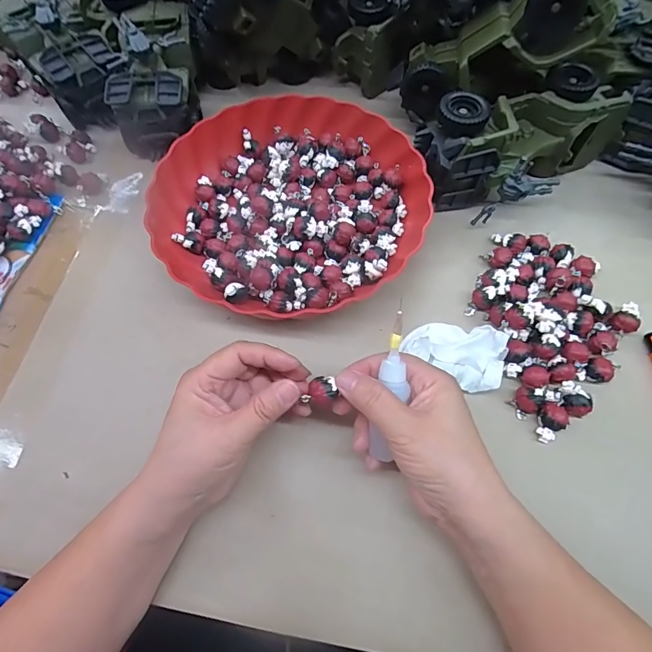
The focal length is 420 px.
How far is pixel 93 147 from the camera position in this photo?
46.9 cm

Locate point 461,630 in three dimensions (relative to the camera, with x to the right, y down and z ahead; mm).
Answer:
(85, 192, 264)

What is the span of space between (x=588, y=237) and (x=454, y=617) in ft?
1.13

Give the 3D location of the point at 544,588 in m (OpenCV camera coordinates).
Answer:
(0.117, 0.141, 0.226)

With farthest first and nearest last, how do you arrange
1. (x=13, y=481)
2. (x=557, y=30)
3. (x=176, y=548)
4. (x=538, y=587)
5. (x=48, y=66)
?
(x=48, y=66), (x=557, y=30), (x=13, y=481), (x=176, y=548), (x=538, y=587)

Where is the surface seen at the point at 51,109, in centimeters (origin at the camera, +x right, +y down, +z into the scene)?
(-33.7, -26.5, 51.5)

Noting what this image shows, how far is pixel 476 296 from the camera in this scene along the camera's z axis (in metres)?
0.36

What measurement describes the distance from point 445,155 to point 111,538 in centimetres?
38.3

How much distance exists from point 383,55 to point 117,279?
363mm

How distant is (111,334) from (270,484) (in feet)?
0.63

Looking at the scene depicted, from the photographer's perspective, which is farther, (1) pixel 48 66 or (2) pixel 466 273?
(1) pixel 48 66

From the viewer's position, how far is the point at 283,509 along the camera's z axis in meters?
0.30

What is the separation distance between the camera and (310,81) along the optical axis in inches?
20.69

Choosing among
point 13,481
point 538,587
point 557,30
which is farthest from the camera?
point 557,30

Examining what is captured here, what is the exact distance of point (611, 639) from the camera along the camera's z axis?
21.7cm

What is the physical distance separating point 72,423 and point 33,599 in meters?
0.13

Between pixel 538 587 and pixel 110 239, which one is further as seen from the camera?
pixel 110 239

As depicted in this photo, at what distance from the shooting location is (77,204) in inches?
17.23

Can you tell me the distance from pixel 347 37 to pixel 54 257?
15.14 inches

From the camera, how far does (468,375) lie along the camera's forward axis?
1.062ft

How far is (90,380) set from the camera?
1.145ft

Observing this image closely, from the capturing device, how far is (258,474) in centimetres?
30.0
